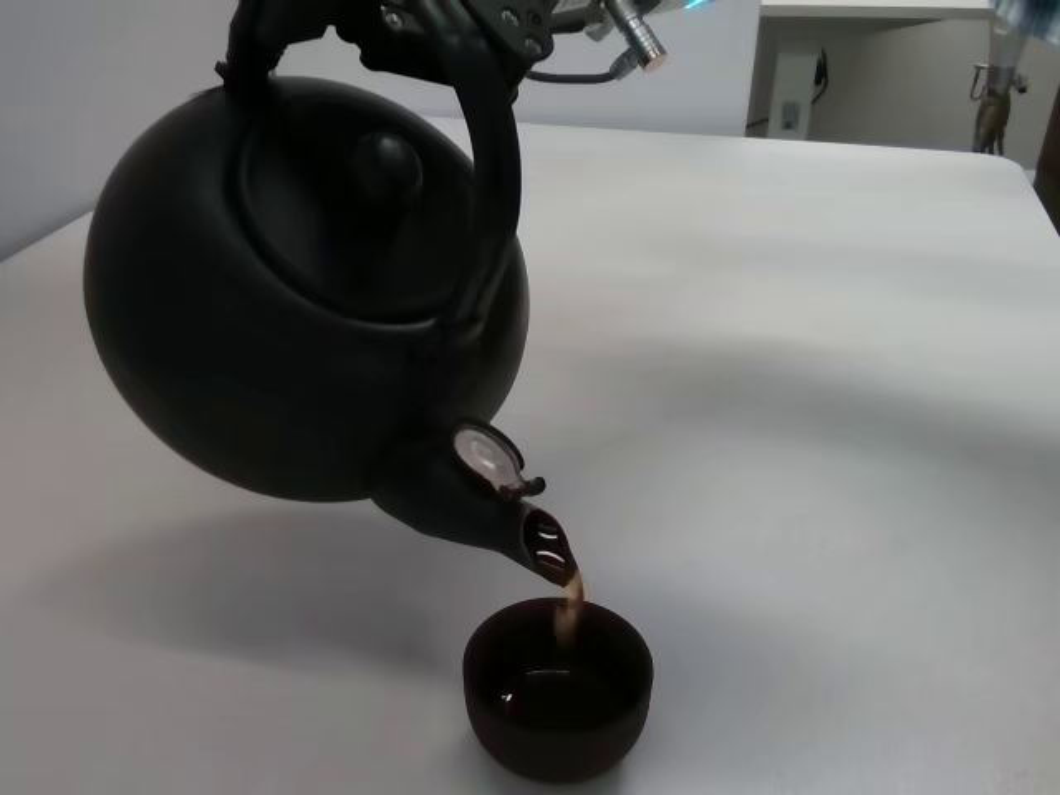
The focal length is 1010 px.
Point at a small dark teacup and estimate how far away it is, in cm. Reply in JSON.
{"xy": [557, 688], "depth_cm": 29.6}
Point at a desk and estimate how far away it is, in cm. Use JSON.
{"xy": [795, 282], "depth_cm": 56.2}
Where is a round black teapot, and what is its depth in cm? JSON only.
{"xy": [305, 298], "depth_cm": 25.3}
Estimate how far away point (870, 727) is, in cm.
29.3
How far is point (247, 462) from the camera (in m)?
0.267
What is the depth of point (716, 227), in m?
0.636
